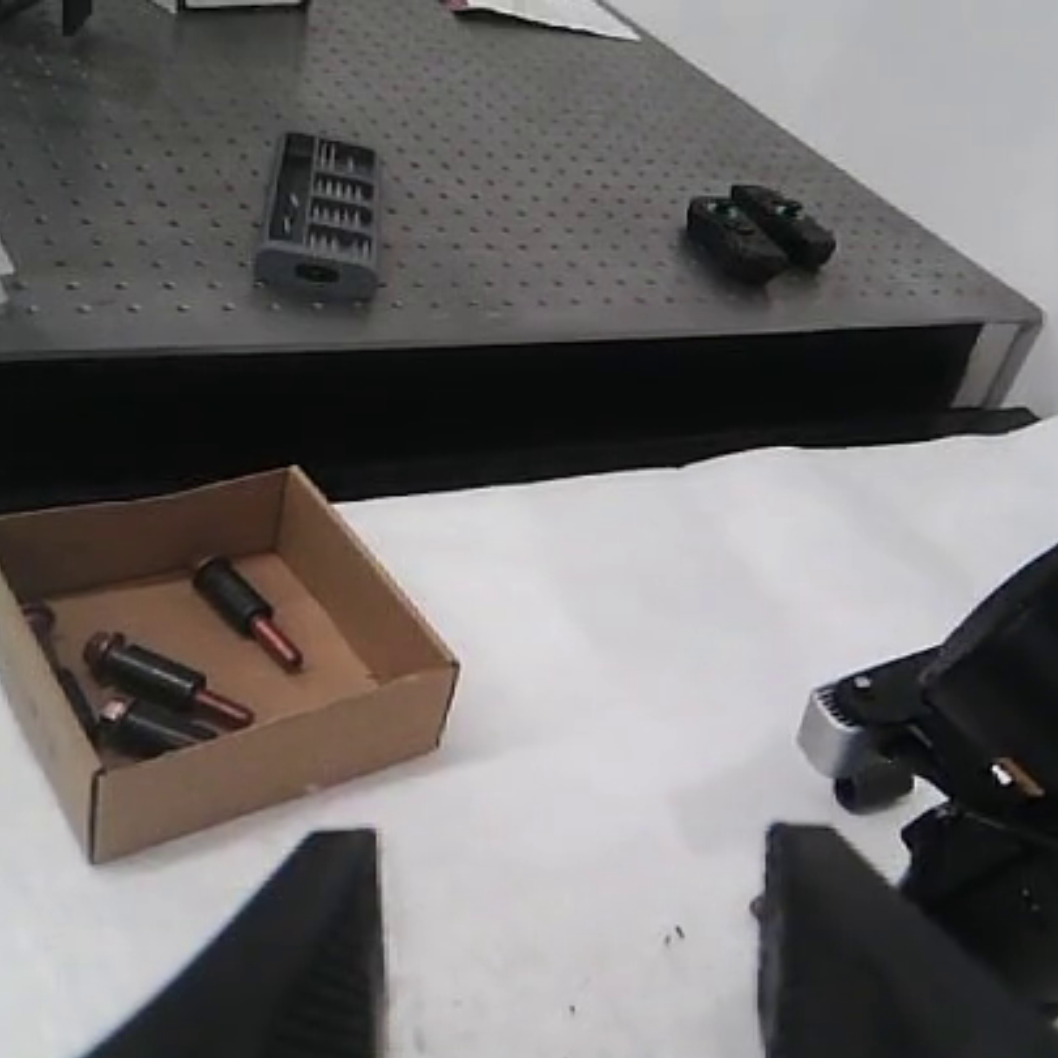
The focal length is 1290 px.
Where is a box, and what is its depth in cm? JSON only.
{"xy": [364, 706], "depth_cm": 49.4}
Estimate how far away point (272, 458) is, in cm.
70.7
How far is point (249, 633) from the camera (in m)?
0.566
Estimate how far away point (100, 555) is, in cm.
56.0
